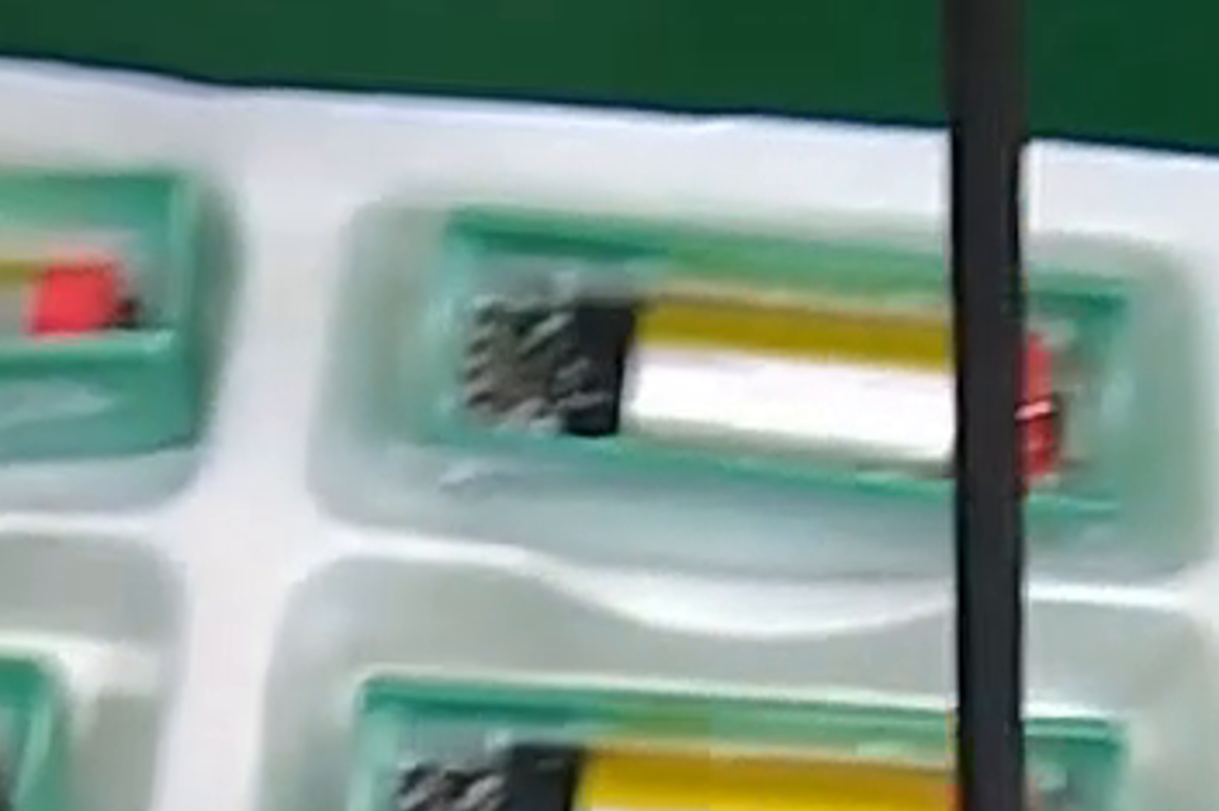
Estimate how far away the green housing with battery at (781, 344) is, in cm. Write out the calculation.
Edge pixels: (424, 326), (1142, 398)
Real size ≈ 8.3 cm
Size in the image = √((1142 - 424)² + (398 - 326)²) = 722 px
Focal length ≈ 2290 px
Depth = focal length × real size / size in the image = 2290 × 8.3 / 722 = 26.3 cm
